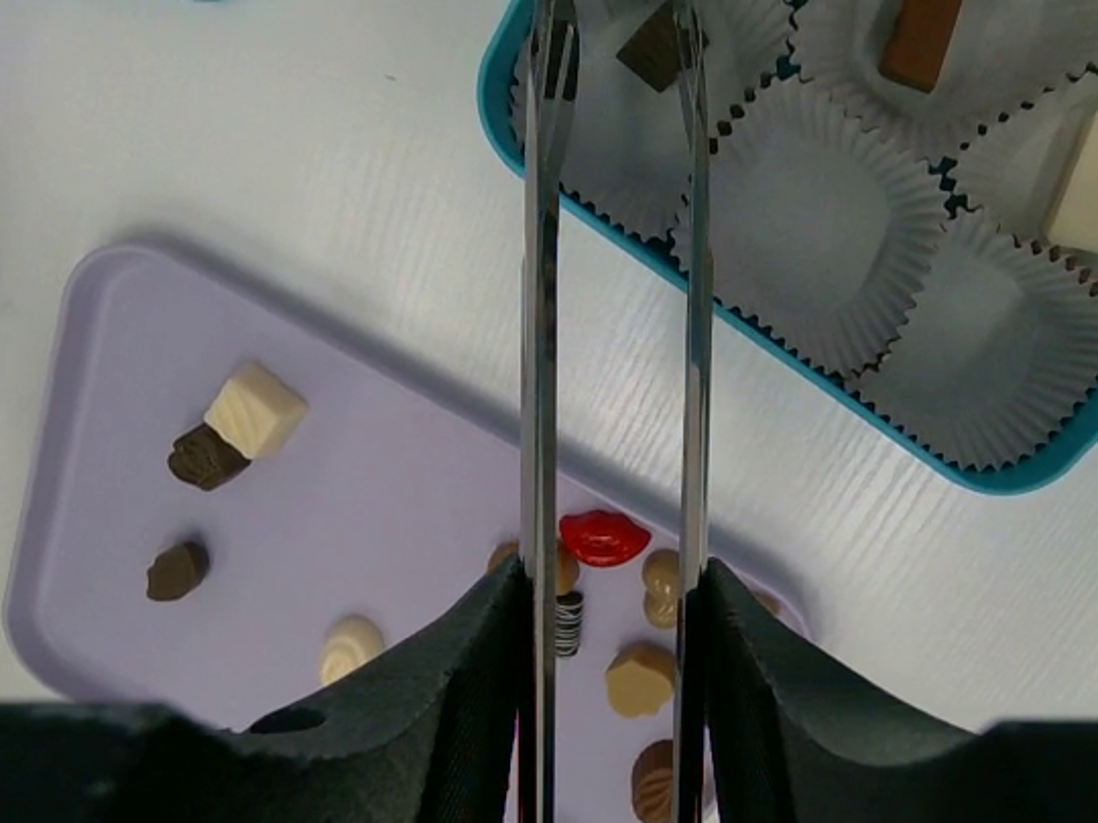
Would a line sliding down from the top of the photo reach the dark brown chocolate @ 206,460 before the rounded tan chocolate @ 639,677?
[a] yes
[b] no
[a]
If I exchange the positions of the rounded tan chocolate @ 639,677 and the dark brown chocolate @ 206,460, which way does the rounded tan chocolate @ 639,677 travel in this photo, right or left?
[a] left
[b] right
[a]
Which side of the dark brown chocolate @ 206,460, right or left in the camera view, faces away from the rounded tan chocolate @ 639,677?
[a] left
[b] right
[a]
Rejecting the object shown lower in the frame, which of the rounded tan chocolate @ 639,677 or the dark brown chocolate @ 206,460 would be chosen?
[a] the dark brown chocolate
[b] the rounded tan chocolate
[a]
